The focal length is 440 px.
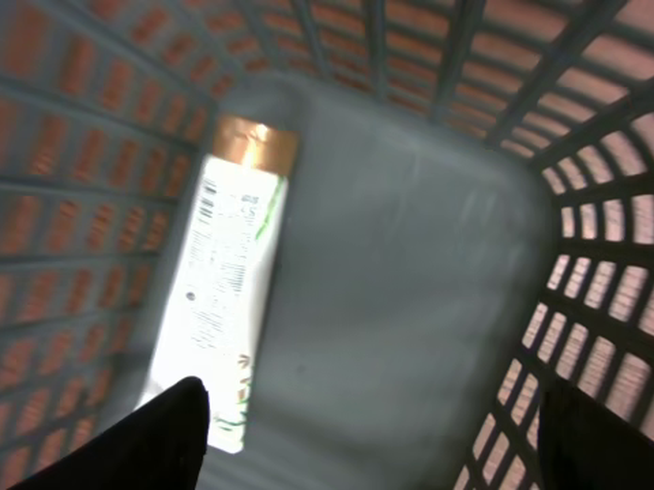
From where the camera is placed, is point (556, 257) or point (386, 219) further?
point (386, 219)

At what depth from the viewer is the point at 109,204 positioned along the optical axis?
0.239 metres

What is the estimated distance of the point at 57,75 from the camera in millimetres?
181

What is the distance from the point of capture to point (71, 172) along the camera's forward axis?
0.209 meters

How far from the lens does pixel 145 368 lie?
304mm

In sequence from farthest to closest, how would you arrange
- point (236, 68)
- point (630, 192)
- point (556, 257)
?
point (236, 68) > point (556, 257) > point (630, 192)

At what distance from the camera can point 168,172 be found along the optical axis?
268mm

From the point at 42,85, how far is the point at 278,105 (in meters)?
0.133

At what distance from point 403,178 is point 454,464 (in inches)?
7.43

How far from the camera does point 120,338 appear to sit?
29.0 cm

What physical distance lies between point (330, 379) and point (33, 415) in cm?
16.5

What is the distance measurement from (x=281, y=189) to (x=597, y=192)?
0.169m

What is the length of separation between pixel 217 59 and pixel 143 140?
0.060 metres

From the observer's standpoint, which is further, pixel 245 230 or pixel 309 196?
pixel 309 196

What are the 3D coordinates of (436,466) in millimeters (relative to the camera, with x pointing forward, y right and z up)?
(283, 72, -145)

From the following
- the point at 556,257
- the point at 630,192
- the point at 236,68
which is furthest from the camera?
the point at 236,68

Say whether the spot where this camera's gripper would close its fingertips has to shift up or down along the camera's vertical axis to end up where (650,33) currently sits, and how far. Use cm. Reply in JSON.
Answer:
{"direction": "up", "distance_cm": 9.5}

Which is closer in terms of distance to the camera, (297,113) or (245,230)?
(245,230)

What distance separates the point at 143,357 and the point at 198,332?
0.054 metres

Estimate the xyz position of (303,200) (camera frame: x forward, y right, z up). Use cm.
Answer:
(28.8, -1.5, 2.8)

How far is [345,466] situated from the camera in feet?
0.970

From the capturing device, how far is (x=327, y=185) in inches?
11.20

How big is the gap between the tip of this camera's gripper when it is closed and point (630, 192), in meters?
0.160

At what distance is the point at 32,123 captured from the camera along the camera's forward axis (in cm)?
18.2

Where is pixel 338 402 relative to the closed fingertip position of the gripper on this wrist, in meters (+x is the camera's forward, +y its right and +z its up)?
(0.199, 0.000, -0.071)

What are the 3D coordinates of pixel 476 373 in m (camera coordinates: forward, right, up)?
(0.274, 0.095, -0.082)

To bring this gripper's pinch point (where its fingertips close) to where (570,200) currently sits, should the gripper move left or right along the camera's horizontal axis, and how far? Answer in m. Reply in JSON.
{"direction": "right", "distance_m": 0.126}
